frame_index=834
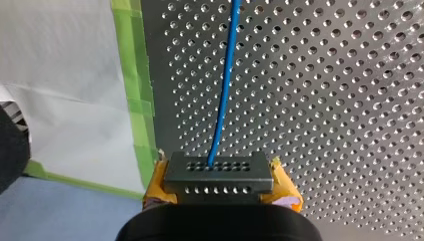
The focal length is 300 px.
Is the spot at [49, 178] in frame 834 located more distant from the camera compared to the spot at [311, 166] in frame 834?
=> yep
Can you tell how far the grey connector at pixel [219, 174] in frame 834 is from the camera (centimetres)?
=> 11.4
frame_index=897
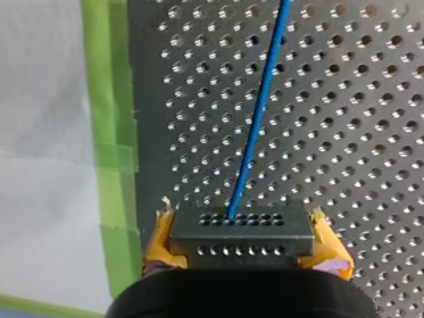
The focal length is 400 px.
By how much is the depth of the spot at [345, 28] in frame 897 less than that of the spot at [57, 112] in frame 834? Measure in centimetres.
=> 24.7
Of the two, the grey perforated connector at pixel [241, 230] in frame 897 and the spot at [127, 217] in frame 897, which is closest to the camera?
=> grey perforated connector at pixel [241, 230] in frame 897
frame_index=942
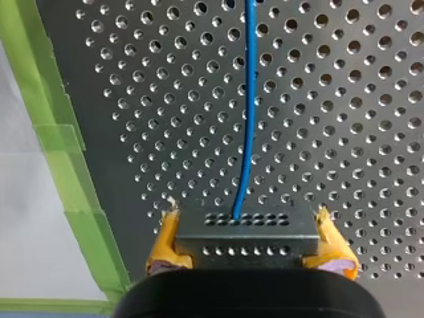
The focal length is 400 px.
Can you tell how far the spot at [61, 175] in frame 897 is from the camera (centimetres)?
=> 41.1
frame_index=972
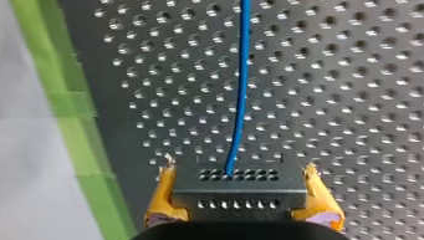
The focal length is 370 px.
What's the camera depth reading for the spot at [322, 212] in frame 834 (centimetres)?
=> 46.9
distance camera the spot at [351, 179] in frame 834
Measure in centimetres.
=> 41.9
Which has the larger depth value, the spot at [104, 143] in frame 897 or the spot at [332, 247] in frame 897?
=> spot at [104, 143] in frame 897
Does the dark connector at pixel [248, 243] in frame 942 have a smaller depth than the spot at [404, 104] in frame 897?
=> yep
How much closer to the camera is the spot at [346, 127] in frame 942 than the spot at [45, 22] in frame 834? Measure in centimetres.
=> 12.0
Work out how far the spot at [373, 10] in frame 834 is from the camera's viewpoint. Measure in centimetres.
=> 29.0
